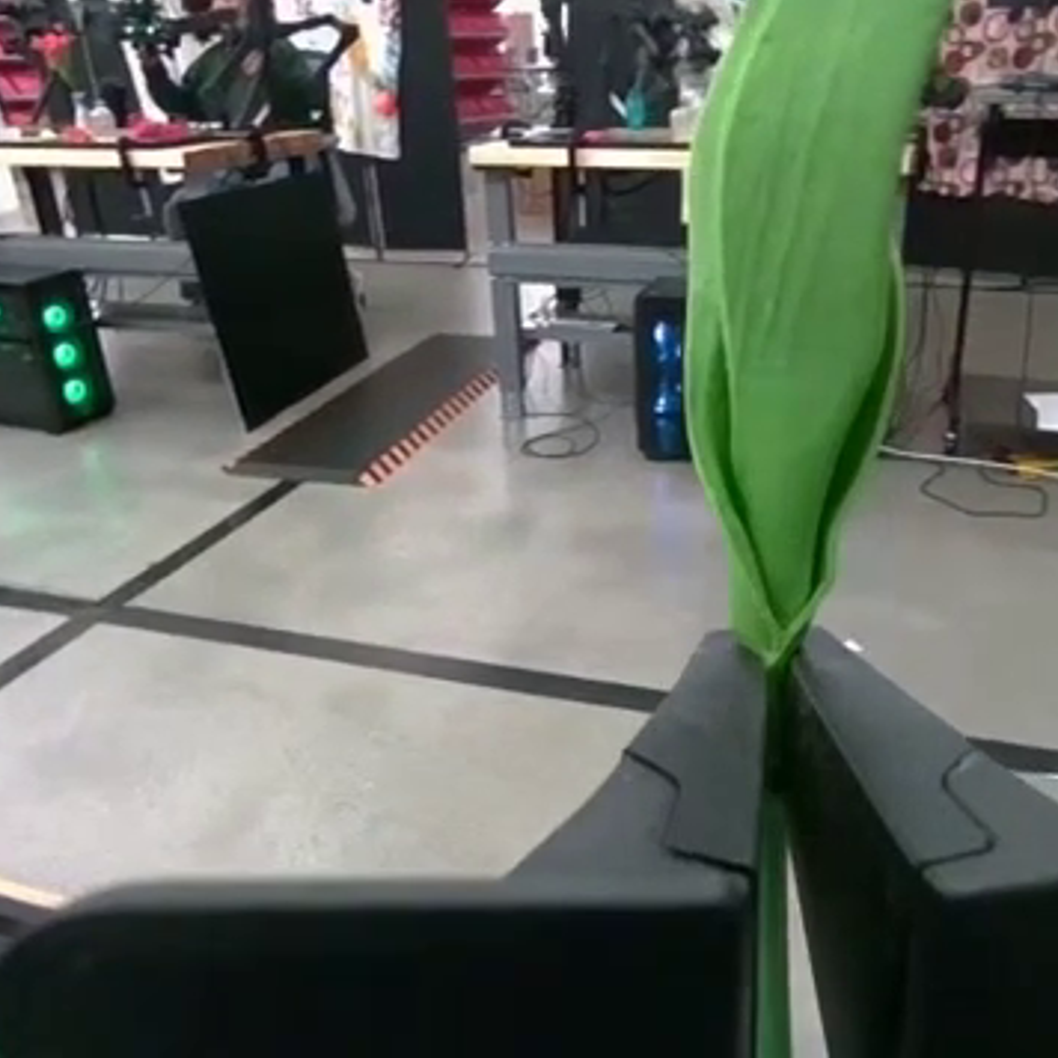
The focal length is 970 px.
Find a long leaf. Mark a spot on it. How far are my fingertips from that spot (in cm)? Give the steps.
Where the fingertips would meet: at (747, 678), depth ≈ 10.9 cm
Long leaf: at (792, 286), depth ≈ 8.9 cm
Ahead = object depth - fingertip depth = 8.9 - 10.9 = -2.0 cm
Right of the fingertips ≈ 0.2 cm
Down from the fingertips ≈ -3.9 cm
Distance = √(ahead² + right² + down²) = √((-2.0)² + 0.2² + (-3.9)²) = 4.4 cm
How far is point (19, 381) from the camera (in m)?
2.984
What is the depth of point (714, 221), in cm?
9.0
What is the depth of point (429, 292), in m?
4.523
